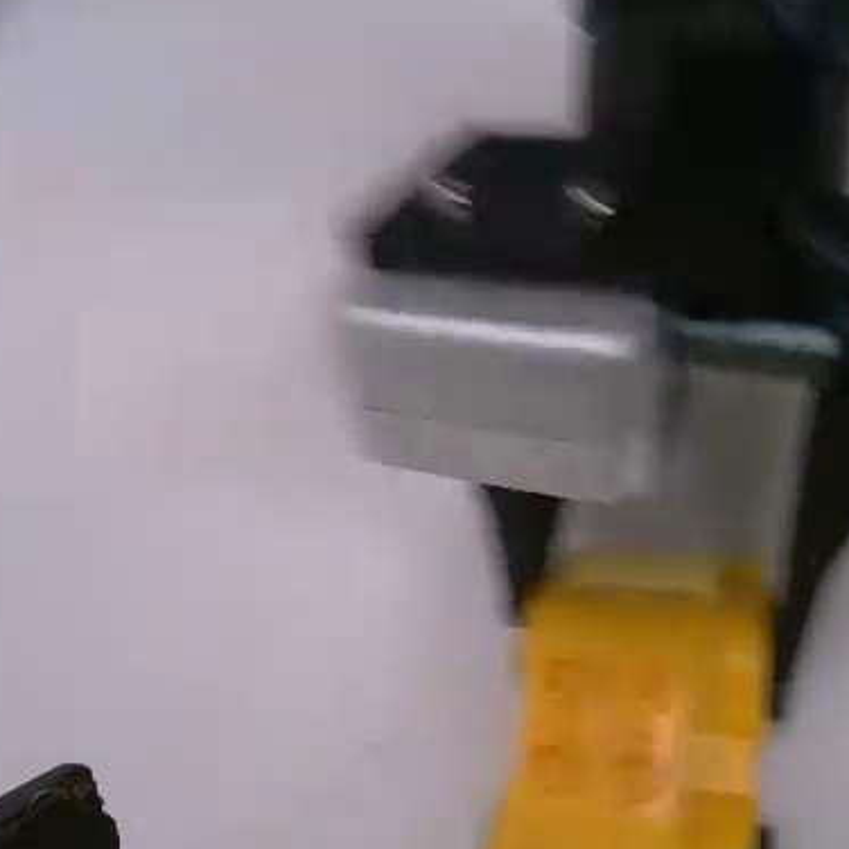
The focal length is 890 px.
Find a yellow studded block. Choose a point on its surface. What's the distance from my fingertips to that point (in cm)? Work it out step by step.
Where the fingertips would meet: at (531, 820), depth ≈ 9.5 cm
Yellow studded block: at (626, 832), depth ≈ 15.7 cm
Forward = object depth - fingertip depth = 15.7 - 9.5 = 6.2 cm
Right of the fingertips ≈ 1.7 cm
Down from the fingertips ≈ 2.5 cm
Straight-line distance = sqrt(forward^2 + right^2 + down^2) = sqrt(6.2^2 + 1.7^2 + 2.5^2) = 6.9 cm
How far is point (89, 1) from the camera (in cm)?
36.2
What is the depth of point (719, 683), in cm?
16.9
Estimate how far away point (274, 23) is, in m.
0.326
